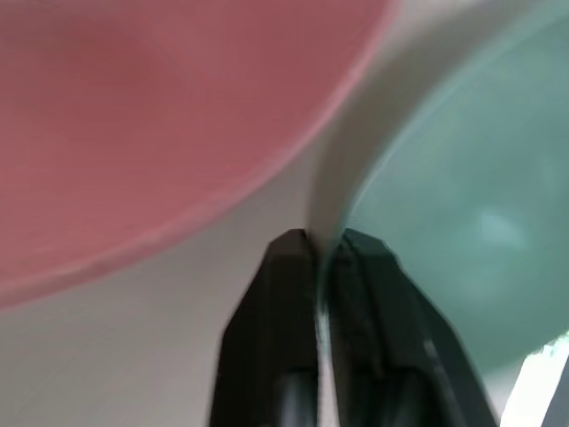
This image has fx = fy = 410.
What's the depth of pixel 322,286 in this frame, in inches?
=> 3.2in
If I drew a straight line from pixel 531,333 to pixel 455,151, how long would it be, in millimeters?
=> 80mm
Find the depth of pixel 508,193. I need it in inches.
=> 5.5in
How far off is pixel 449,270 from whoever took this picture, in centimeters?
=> 14.7cm
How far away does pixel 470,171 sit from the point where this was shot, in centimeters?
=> 13.3cm
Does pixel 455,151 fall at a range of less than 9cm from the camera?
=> No
